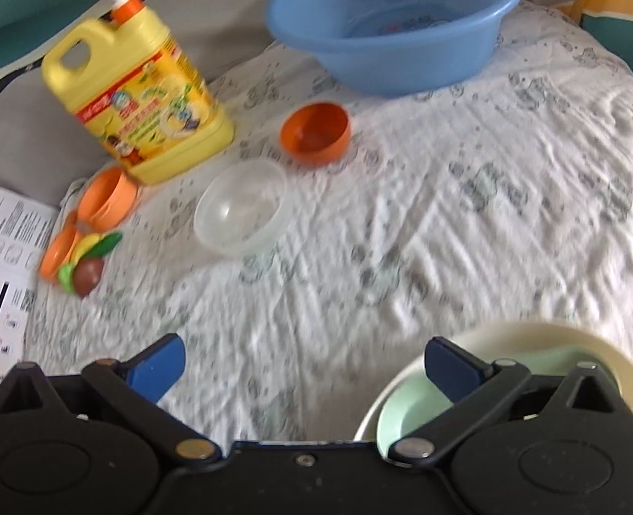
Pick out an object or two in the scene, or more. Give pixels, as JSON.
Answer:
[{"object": "cream plate", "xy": [630, 370]}]

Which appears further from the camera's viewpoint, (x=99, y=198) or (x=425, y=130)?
(x=99, y=198)

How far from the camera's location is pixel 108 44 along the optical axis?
292 millimetres

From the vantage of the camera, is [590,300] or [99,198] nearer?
[590,300]

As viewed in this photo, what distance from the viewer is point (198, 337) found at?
0.30m

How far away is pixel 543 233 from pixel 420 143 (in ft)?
0.45

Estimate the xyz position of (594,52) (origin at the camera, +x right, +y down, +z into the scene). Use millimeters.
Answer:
(311, -222, 277)

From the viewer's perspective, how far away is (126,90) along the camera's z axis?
332 millimetres

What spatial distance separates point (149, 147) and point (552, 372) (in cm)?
44.4

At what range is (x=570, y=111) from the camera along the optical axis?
10.15 inches

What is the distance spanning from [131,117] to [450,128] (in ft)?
1.10

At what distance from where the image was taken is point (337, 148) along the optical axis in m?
0.31

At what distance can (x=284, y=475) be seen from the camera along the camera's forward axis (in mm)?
52

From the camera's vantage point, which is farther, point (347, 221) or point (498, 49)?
point (498, 49)

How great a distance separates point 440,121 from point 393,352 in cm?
21.1

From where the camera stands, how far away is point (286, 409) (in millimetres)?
240

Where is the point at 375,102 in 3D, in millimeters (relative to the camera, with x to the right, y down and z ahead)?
(60, -156, 349)

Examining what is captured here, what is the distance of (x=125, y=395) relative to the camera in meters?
0.07
